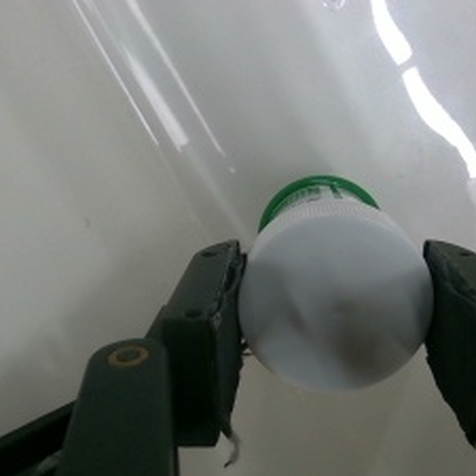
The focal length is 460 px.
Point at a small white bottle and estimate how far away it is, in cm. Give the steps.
Location: (335, 301)
Endpoints: (242, 282), (430, 282)
Apparent size = 430 - 242 = 188 px
Physical size ≈ 3.7 cm
Distance = focal length * physical size / apparent size = 460 * 3.7 / 188 = 9.1 cm
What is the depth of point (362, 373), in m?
0.092
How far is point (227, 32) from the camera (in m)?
0.150
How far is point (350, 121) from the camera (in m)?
0.157
